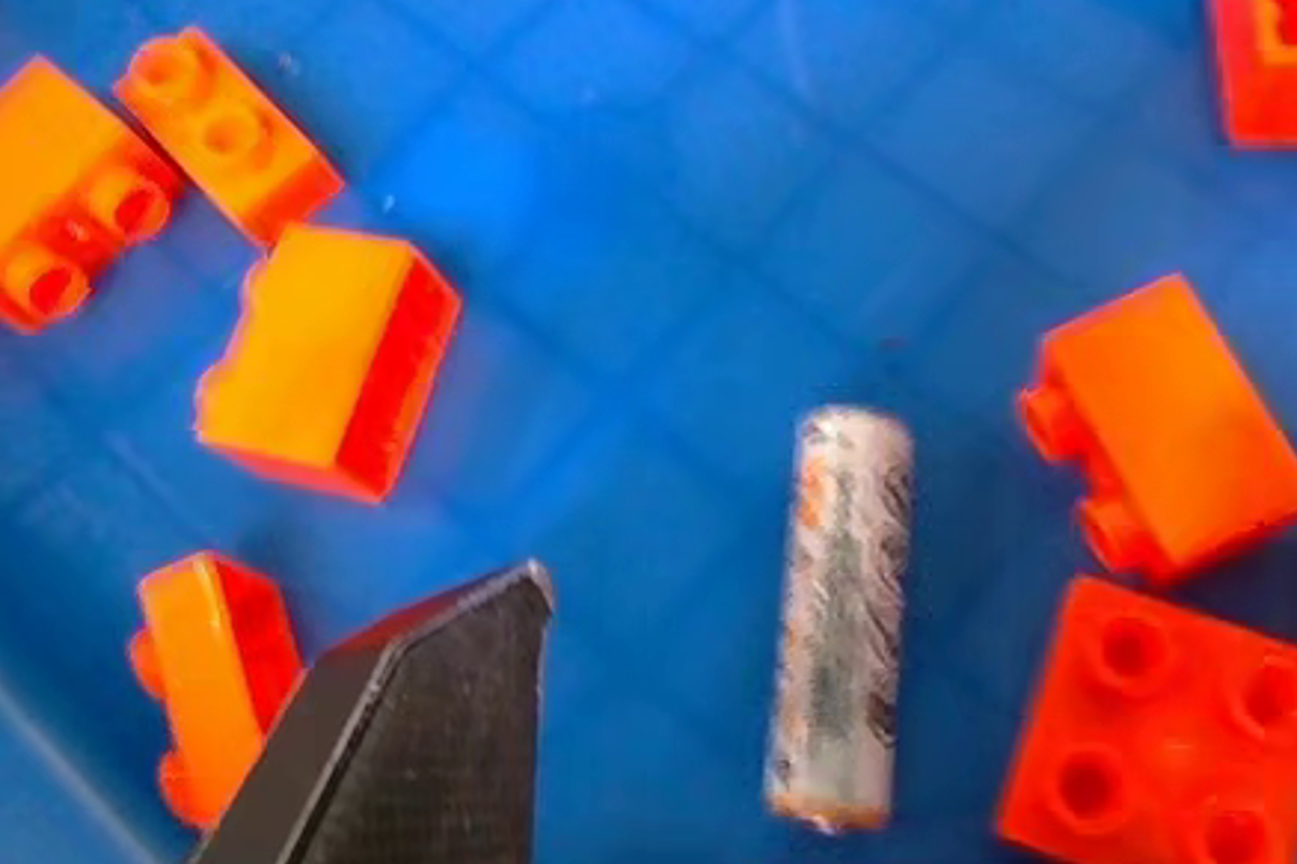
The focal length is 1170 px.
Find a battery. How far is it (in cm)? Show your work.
Position in the image: (847, 553)
Opposite edges: (825, 826), (857, 409)
Apparent span = √((857 − 825)² + (826 − 409)²) = 418 px
Actual span ≈ 4.8 cm
Distance = focal length × actual span / apparent span = 1170 × 4.8 / 418 = 13.4 cm
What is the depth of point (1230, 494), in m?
0.13
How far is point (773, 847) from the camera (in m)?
0.13
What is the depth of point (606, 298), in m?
0.16
